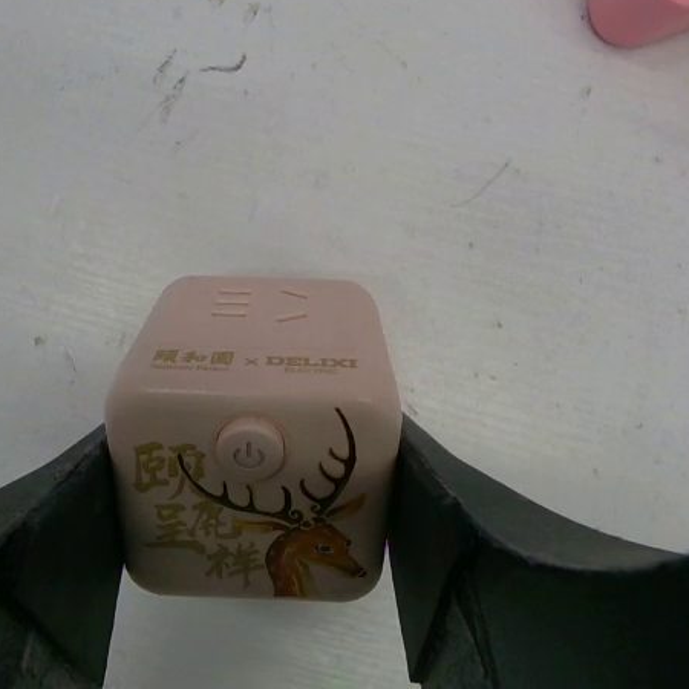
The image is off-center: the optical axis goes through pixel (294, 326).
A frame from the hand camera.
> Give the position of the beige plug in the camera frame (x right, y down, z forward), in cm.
-0.7, 1.4, 10.4
